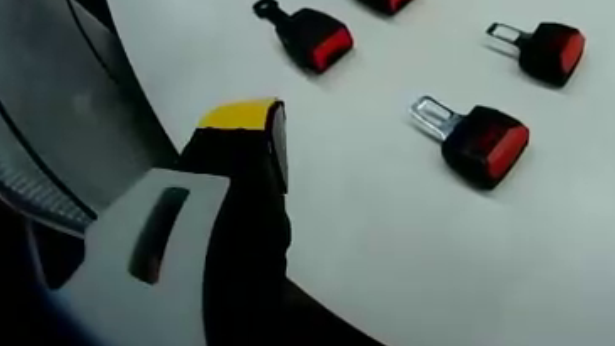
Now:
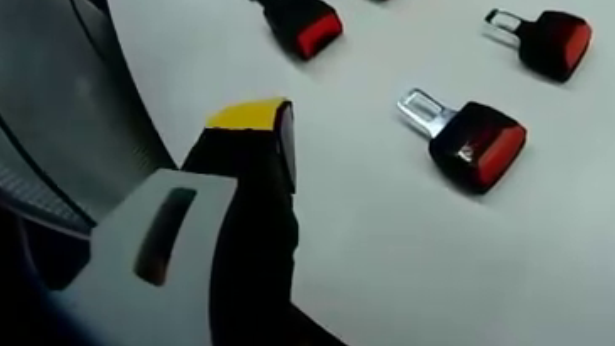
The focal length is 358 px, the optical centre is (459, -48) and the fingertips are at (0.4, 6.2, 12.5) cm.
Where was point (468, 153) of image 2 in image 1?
[478, 152]
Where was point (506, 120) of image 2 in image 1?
[511, 121]
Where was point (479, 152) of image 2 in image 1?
[487, 151]
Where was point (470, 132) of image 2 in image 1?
[477, 134]
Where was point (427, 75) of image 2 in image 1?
[434, 83]
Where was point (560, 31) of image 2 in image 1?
[556, 40]
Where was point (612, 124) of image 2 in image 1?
[608, 124]
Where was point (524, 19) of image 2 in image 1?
[523, 31]
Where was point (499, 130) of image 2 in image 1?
[504, 131]
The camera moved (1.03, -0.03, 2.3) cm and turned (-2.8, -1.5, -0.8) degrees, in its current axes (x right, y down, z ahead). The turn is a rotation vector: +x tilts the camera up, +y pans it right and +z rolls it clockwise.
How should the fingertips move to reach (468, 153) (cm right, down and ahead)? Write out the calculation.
Same point in image 1: (478, 152)
Lens distortion: large, but it mostly cancels out here
Corrected for the turn = (478, 152) rotated by (2.8, 1.5, 0.8) degrees = (484, 130)
Disparity in y = 130 − 153 = -23 px
Pixels from centre = 130 − (-48) = 178 px
Depth = (focal length × move down − pixels from centre × move ahead) / disparity = (358 × (-0.03) − 178 × 2.3) / (-23) = (-10.74 − 409.4) / (-23) = -420.14 / (-23) = 18.3 cm
Right of the camera ≈ 0.5 cm
Down from the camera ≈ 11.6 cm
Offset = (right, down, depth) − fingertips = (0.5, 11.6, 18.3) − (0.4, 6.2, 12.5) = (0.1, 5.4, 5.8) cm
Between the fingers? no
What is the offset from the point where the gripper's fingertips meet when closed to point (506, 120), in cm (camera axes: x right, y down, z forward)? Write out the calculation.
Same point in image 1: (511, 121)
Lens distortion: too large to triangulate
Depth by eye ≈ 20.8 cm
Right of the camera ≈ 3.0 cm
Down from the camera ≈ 10.7 cm
Offset = (right, down, depth) − fingertips = (3.0, 10.7, 20.8) − (0.4, 6.2, 12.5) = (2.6, 4.5, 8.3) cm
Between the fingers? no
